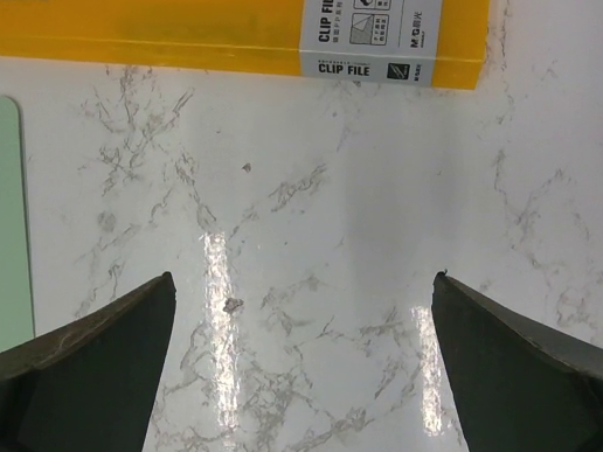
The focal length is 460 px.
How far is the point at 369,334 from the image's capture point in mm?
260

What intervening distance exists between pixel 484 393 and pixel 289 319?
0.170 meters

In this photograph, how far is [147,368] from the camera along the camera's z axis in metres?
0.126

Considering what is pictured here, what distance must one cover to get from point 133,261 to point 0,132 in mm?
123

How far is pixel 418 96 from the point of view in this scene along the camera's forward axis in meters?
0.250

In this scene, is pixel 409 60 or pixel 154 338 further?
pixel 409 60

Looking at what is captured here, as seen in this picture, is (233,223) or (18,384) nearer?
(18,384)

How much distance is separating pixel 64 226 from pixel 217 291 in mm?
109

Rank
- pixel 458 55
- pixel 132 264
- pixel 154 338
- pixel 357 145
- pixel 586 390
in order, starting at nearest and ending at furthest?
1. pixel 586 390
2. pixel 154 338
3. pixel 458 55
4. pixel 357 145
5. pixel 132 264

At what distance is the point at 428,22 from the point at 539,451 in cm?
20.6

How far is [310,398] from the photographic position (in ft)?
0.878

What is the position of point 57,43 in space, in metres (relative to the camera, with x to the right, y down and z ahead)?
(-0.143, -0.107, 0.268)

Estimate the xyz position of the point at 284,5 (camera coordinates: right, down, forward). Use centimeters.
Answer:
(-0.9, -11.8, 24.2)

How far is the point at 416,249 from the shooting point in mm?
253

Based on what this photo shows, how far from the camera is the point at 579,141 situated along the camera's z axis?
0.236 m

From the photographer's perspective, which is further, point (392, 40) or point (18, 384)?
point (392, 40)

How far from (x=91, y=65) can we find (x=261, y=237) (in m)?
0.152

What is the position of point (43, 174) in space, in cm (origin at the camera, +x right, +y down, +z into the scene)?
(-16.5, -3.3, 29.2)

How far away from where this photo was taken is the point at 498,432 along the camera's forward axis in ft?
0.325

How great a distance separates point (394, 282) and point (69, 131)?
0.221m

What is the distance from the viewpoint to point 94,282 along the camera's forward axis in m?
0.289

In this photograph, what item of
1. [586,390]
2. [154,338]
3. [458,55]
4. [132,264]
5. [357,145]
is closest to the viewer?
[586,390]

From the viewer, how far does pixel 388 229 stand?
10.06 inches
